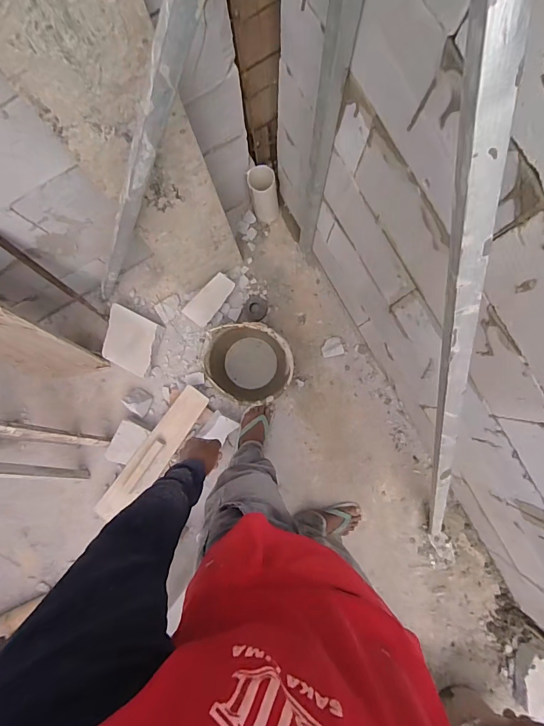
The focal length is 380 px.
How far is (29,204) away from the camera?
2.863ft

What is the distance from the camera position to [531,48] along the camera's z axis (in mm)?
382

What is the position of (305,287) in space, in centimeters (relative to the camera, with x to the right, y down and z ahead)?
(11.8, -27.1, 141.5)

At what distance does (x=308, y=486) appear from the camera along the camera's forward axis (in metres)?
1.39

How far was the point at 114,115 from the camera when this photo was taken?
2.336 feet

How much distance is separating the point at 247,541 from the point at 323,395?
0.94 m

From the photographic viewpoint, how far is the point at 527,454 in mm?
774

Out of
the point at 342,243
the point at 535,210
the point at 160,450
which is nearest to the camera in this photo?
the point at 535,210

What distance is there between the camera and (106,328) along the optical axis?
141.5 centimetres

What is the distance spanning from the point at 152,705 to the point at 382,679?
222 millimetres

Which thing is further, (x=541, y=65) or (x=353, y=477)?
(x=353, y=477)

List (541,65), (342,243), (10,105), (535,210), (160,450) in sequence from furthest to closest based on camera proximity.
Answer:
(160,450) → (342,243) → (10,105) → (535,210) → (541,65)

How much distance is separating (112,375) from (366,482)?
1.01 meters

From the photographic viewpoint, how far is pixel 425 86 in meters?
0.53

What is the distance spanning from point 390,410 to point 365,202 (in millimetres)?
767

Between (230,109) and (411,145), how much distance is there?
536mm

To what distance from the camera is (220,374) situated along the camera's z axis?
1238 mm

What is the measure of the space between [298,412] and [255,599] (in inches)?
39.83

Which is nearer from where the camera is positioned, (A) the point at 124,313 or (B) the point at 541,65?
(B) the point at 541,65

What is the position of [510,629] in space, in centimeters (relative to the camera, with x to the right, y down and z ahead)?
(79.9, 89.3, 127.2)

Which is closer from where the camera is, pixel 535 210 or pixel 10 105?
pixel 535 210

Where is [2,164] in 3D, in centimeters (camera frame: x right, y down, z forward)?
(-52.5, -38.3, 74.9)

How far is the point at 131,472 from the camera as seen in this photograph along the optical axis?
128.8 cm
